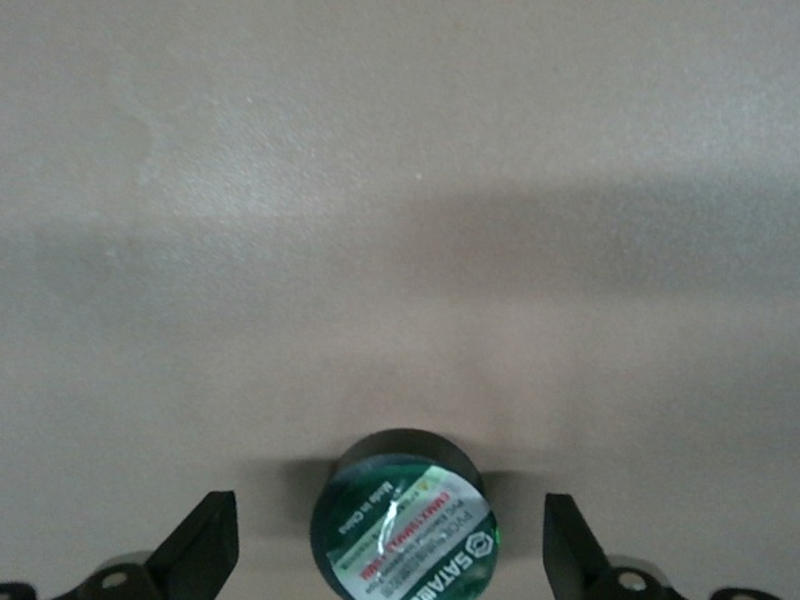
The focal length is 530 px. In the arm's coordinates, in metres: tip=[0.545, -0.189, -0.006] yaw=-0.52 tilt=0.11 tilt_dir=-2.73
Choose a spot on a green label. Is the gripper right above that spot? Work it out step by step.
Green label: pixel (408, 543)
Going straight down, the gripper lands at: (390, 528)
Error right in the image ≈ 0.007 m
Error up in the image ≈ 0.005 m, ignoring height (the point only appears below the landing spot because of the viewpoint)
Image right, in the arm's axes = (cos(yaw), sin(yaw)) = (cos(-0.52), sin(-0.52)) = (0.868, -0.497)
Image up, in the arm's axes = (-sin(yaw), cos(yaw)) = (0.497, 0.868)
Move = error right × image right + error up × image up = 0.007 × (0.868, -0.497) + 0.005 × (0.497, 0.868) = (0.009, 0.001) m
Goal = tip + move = (0.545, -0.189) + (0.009, 0.001) = (0.554, -0.188) m
Length of the move = √(0.009² + 0.001²) = 0.009 m
Lined up (within 0.02 m)? 0.009 < 0.02, so yes
